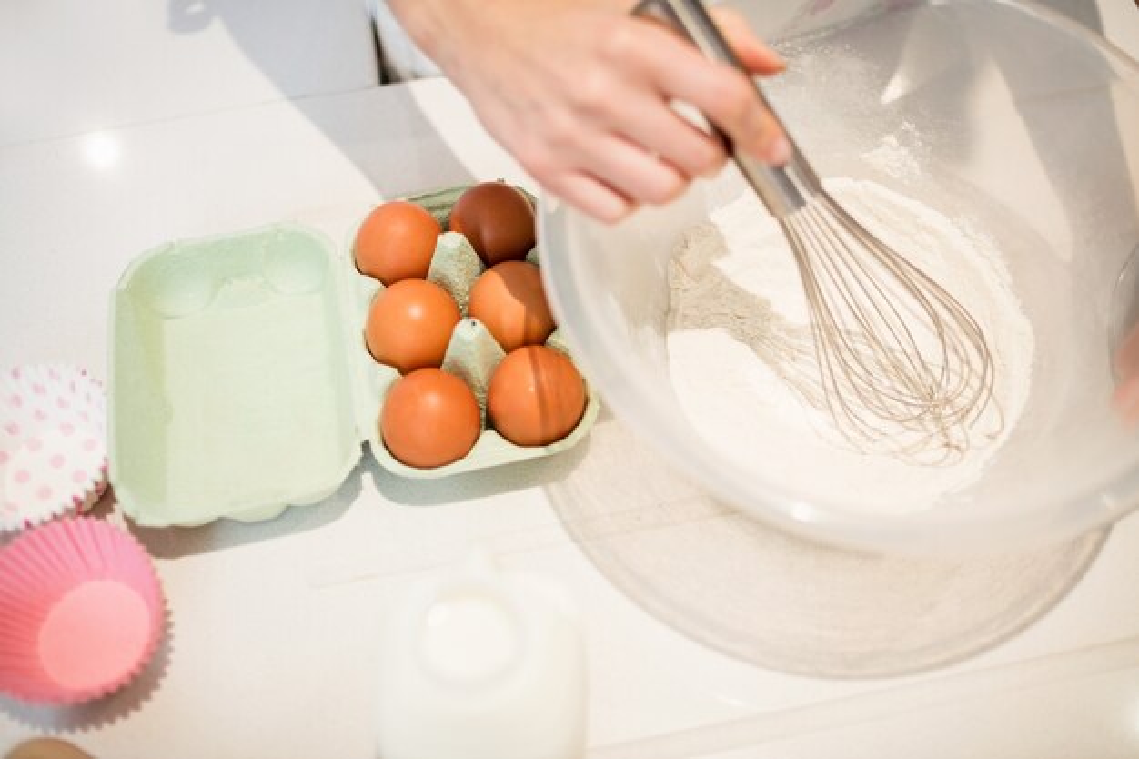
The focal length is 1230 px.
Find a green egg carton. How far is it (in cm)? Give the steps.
Pixel: (270, 374)
Opposite edges: (110, 403), (557, 337)
Span in pixels = sqrt((557 - 110)^2 + (403 - 337)^2) = 452 px
Physical span ≈ 21.2 cm
Depth = focal length * physical span / span in pixels = 1230 * 21.2 / 452 = 57.7 cm
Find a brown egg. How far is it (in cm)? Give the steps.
Pixel: (535, 395)
Opposite edges: (510, 441), (561, 354)
Span in pixels = sqrt((561 - 510)^2 + (441 - 354)^2) = 101 px
Physical span ≈ 4.4 cm
Depth = focal length * physical span / span in pixels = 1230 * 4.4 / 101 = 53.6 cm
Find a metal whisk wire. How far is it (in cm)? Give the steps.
Pixel: (888, 339)
Opposite edges: (806, 202), (957, 454)
Span in pixels = sqrt((957 - 806)^2 + (454 - 202)^2) = 294 px
Physical span ≈ 13.7 cm
Depth = focal length * physical span / span in pixels = 1230 * 13.7 / 294 = 57.3 cm
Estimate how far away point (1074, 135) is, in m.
0.590
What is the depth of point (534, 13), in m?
0.469
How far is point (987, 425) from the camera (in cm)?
55.4
